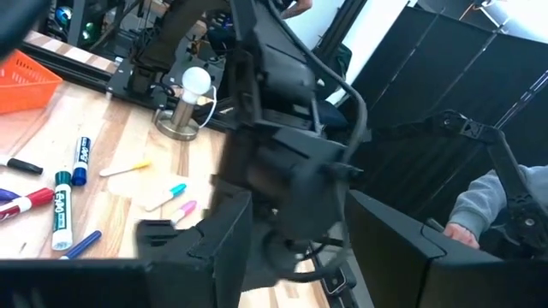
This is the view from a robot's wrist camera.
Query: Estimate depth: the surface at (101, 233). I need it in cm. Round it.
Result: 35 cm.
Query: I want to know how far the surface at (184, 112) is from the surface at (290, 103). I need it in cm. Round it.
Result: 42 cm.
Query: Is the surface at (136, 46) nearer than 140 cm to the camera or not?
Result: Yes.
